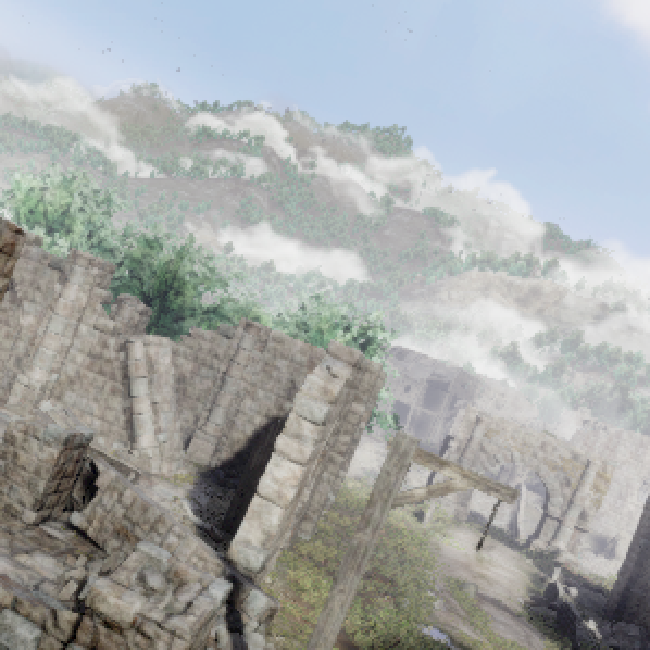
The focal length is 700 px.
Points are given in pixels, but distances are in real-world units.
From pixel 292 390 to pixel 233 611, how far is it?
50.6 ft

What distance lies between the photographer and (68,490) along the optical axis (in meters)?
14.1

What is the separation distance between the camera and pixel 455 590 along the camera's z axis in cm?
2277

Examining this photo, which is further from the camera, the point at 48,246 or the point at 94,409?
the point at 48,246

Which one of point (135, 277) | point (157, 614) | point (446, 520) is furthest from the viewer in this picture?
point (446, 520)

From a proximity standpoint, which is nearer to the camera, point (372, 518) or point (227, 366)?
point (372, 518)

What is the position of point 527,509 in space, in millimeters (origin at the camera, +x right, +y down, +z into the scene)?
(17466, 17016, 67739)

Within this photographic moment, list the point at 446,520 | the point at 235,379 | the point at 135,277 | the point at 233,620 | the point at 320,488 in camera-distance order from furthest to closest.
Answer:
the point at 446,520 → the point at 135,277 → the point at 235,379 → the point at 320,488 → the point at 233,620

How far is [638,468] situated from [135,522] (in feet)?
209

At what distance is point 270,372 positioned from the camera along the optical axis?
90.6 ft

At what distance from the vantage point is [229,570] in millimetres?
12861

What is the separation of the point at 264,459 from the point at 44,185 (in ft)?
87.9

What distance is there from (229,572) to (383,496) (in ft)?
17.4

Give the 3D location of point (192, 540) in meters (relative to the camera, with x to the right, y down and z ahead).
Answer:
(-2.63, 4.21, 13.13)

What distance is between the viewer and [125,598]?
25.2 feet

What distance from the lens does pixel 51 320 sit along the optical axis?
75.1 feet

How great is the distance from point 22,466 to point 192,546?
3817 millimetres

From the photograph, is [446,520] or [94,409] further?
[446,520]

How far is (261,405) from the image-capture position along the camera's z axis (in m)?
27.5

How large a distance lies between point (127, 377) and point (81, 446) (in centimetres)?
907

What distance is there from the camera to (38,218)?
126ft

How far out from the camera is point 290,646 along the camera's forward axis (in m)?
13.0

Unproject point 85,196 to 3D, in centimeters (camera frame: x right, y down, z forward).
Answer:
(-1502, -797, 4158)
